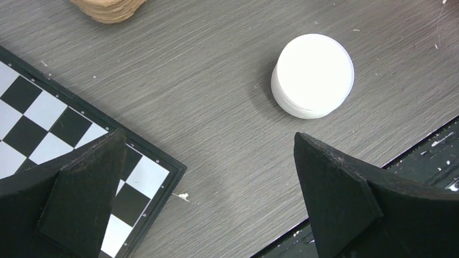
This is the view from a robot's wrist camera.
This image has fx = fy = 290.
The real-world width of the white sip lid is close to 9.0 centimetres.
